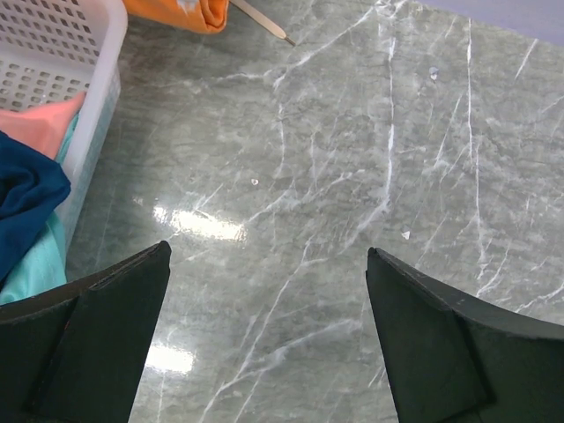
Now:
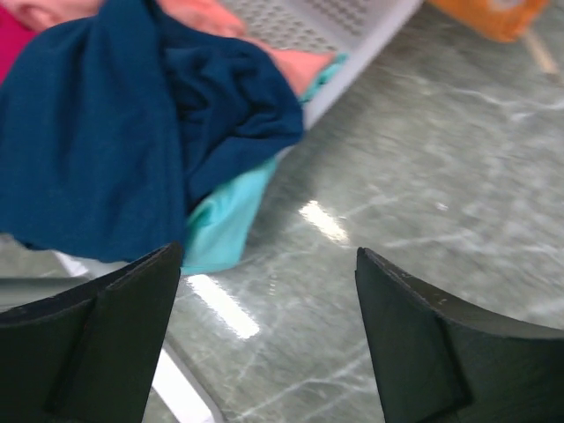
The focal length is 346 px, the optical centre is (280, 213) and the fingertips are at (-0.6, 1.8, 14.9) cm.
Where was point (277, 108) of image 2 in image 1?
[31, 174]
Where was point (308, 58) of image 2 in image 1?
[61, 107]
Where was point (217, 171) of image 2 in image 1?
out of view
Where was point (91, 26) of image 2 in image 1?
out of view
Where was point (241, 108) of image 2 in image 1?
out of view
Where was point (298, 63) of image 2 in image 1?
[50, 117]
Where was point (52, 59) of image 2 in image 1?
out of view
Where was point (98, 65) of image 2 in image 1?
out of view
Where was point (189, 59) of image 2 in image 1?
out of view
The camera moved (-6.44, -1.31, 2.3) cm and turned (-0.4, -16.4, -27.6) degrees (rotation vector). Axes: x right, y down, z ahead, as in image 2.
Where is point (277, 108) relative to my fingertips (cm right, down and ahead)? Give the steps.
Same point in image 1: (31, 174)
Lens distortion: small
With the camera's turn undone = (31, 174) rotated by (0.4, 16.4, 27.6) degrees = (194, 102)
Disparity in x = 194 − 277 = -83 px
Pixels from centre = 194 − 280 = -86 px
Depth = (focal length × move right − pixels from centre × move ahead) / disparity = (346 × (-6.44) − (-86) × 2.3) / (-83) = (-2228.24 − (-197.8)) / (-83) = -2030.44 / (-83) = 24.5 cm
Right of the camera = (x − centre x) × depth / focal length = (277 − 280) × 24.5 / 346 = -0.2 cm
Down from the camera = (y − centre y) × depth / focal length = (108 − 213) × 24.5 / 346 = -7.4 cm
Offset = (right, down, depth) − fingertips = (-0.2, -7.4, 24.5) − (-0.6, 1.8, 14.9) = (0.4, -9.2, 9.6) cm
Is that point where the fingertips would close? no
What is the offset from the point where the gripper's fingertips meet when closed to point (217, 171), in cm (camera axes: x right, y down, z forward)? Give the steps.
Same point in image 1: out of view, so can't triangulate
Depth ≈ 22.8 cm
Right of the camera = (x − centre x) × depth / focal length = (217 − 280) × 22.8 / 346 = -4.2 cm
Down from the camera = (y − centre y) × depth / focal length = (171 − 213) × 22.8 / 346 = -2.8 cm
Offset = (right, down, depth) − fingertips = (-4.2, -2.8, 22.8) − (-0.6, 1.8, 14.9) = (-3.6, -4.6, 7.9) cm
Is that point where the fingertips would close? no
